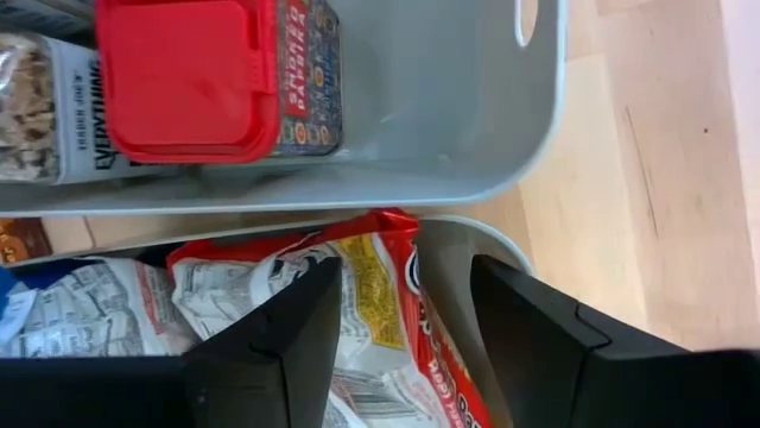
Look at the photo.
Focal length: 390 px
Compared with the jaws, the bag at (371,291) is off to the left.
